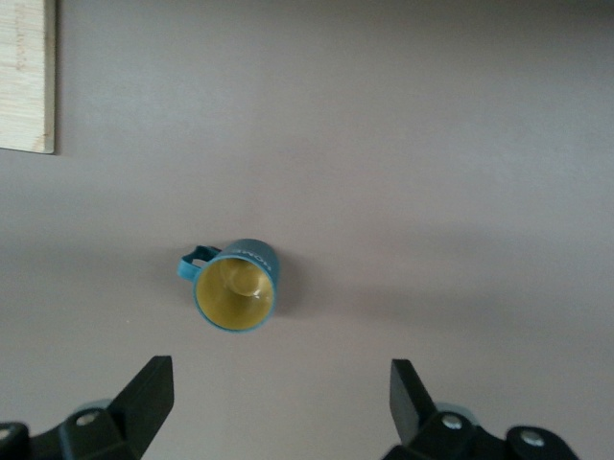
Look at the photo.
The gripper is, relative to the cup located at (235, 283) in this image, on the right.
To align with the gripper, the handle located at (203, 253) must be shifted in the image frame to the right.
